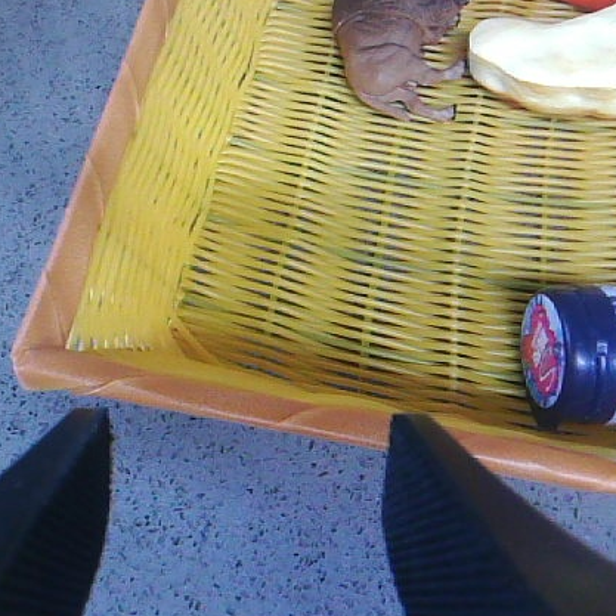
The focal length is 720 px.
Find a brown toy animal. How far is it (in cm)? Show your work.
Pixel: (387, 15)
Edge pixels: (334, 35), (442, 35)
Span in the image = 442 − 334 = 108 px
Real span ≈ 4.4 cm
Depth = focal length × real span / span in the image = 720 × 4.4 / 108 = 29.3 cm
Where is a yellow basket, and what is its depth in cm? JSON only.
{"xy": [281, 256], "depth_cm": 26.9}
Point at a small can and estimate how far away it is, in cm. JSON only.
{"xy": [610, 355], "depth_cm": 20.0}
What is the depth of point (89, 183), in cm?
21.4
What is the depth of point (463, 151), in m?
0.288
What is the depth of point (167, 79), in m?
0.248
